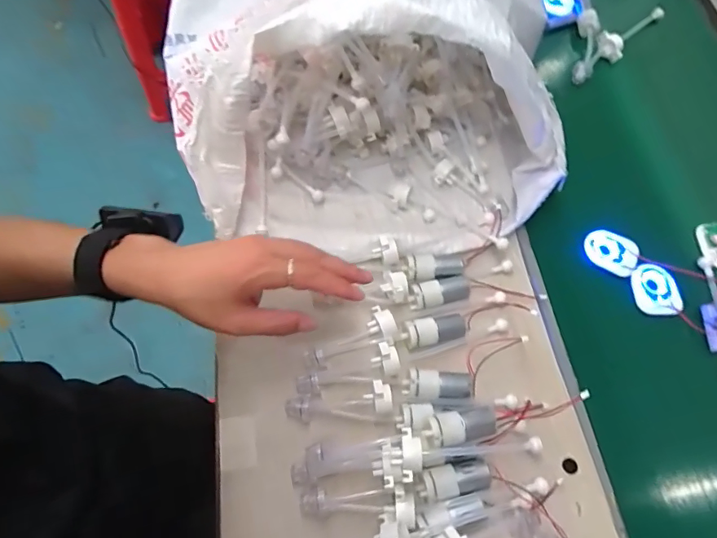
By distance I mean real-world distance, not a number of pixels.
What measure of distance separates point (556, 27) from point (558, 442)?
0.604 m

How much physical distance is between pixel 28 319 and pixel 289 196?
47.69 inches

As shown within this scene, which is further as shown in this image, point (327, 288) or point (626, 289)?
point (626, 289)

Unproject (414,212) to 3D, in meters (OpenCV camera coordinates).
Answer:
(0.064, -0.065, 0.533)

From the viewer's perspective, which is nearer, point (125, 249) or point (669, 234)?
point (125, 249)

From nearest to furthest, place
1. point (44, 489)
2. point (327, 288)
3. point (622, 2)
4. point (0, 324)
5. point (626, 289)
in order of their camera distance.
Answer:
point (327, 288) < point (44, 489) < point (626, 289) < point (622, 2) < point (0, 324)

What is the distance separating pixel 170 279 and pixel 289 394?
158mm

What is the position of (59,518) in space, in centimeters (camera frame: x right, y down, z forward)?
(-28.0, 23.4, 43.5)

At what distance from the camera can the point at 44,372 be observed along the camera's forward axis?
52.2cm

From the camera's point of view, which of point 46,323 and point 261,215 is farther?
point 46,323

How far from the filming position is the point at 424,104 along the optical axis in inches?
21.40

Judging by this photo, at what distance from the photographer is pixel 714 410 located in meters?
0.498

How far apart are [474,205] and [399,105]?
140 mm

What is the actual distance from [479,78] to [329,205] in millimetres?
286

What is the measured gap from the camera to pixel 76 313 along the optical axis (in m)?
1.381

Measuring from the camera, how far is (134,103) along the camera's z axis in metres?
1.855

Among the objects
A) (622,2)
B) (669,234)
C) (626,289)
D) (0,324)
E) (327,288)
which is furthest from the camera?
(0,324)

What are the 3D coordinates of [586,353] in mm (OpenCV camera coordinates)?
(270, 100, 550)

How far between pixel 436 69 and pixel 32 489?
0.595 m

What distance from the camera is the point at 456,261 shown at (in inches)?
19.31

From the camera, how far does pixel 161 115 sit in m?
1.757

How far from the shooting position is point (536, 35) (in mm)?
559

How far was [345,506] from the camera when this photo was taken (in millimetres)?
391
